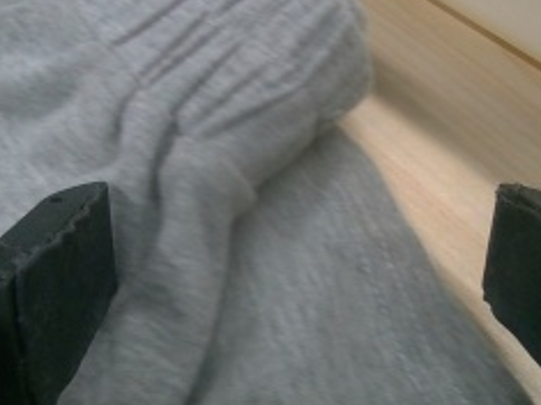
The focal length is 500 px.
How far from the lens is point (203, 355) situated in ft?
0.289

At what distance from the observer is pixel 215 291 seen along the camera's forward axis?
3.64 inches

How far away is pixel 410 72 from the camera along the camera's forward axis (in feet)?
0.481

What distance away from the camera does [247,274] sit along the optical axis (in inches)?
3.78

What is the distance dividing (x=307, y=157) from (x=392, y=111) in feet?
0.116

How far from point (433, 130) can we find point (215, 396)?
0.091 metres

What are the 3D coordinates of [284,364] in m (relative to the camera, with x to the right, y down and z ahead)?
(0.002, 0.028, 0.088)

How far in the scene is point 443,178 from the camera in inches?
5.08

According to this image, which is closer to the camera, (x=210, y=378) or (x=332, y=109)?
(x=210, y=378)

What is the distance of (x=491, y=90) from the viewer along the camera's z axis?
0.465ft

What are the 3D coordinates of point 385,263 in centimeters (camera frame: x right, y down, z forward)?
(2.2, 1.2, 9.7)

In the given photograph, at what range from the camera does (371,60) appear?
148mm

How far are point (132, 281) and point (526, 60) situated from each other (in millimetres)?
126

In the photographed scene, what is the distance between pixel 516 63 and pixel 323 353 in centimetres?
10.8

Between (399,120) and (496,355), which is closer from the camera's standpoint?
(496,355)

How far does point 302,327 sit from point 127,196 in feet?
0.140

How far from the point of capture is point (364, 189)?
109 mm

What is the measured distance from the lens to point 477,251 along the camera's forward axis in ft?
0.368

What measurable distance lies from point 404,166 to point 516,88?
1.70 inches

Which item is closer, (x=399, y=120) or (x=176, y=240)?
(x=176, y=240)

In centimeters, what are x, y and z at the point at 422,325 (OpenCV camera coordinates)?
(2.7, 2.2, 9.2)
